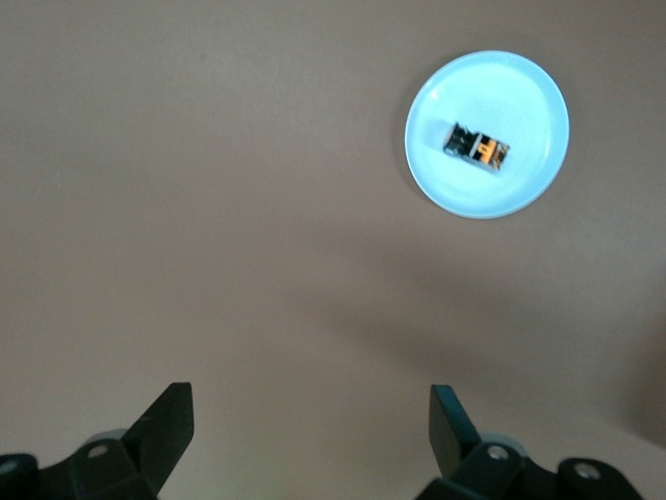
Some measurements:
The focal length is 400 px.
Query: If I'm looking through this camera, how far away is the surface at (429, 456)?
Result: 572mm
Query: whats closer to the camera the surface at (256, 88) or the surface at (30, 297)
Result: the surface at (256, 88)
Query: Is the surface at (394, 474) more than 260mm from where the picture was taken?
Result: yes
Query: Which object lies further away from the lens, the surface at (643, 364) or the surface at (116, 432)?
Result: the surface at (116, 432)
